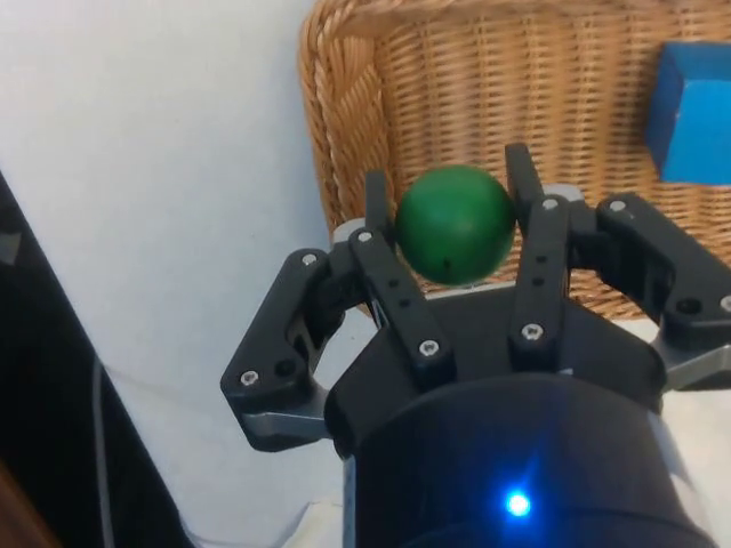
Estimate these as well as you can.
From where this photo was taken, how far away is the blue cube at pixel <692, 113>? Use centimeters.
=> 31 cm
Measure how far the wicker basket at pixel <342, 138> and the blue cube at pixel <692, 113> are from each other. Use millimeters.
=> 158 mm
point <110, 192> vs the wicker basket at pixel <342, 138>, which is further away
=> point <110, 192>
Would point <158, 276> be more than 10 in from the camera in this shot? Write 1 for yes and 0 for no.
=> 1
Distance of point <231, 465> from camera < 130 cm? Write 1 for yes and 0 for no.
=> 1
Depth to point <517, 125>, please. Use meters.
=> 0.37 m
